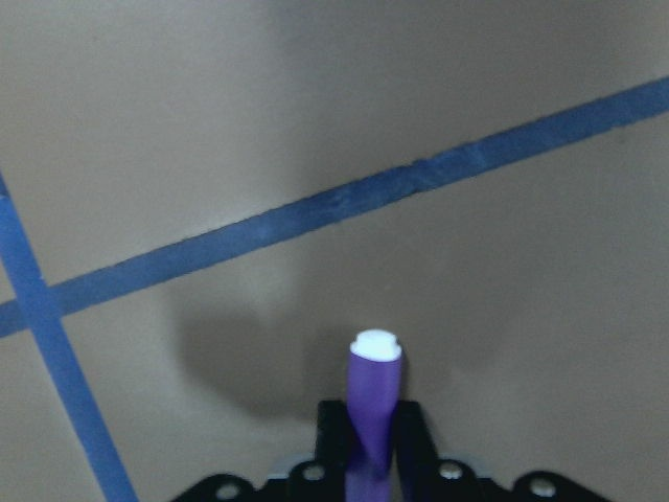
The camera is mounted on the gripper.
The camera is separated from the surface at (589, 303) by fifteen centimetres.
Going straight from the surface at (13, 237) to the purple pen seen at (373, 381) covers twelve centimetres.
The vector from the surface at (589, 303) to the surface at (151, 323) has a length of fourteen centimetres.
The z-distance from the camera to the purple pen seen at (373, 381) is fourteen centimetres.
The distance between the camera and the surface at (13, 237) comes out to fifteen centimetres.
